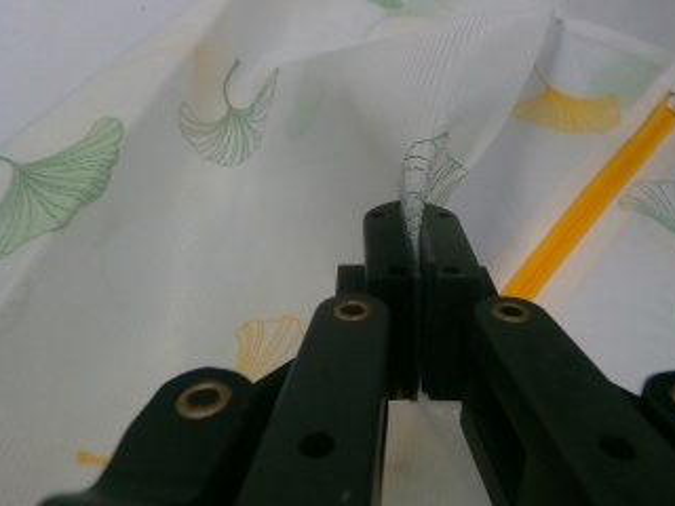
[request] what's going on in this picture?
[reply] a black gripper is pinching a thin, whitish bag or piece of material printed with green and yellow ginkgo leaves.
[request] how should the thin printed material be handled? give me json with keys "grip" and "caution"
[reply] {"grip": "pinch a fold of it gently between the fingers", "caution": "lift slowly and don't yank, so it doesn't tear or slip"}
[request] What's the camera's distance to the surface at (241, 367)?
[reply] 143 mm
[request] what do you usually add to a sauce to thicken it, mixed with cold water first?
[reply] cornstarch
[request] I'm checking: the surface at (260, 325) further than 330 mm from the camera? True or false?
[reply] False
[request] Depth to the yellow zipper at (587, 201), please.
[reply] 170 mm
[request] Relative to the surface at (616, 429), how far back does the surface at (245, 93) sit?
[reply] 170 mm
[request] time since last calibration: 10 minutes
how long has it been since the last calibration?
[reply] it's been 10 minutes since the last calibration.
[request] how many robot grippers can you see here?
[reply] just one
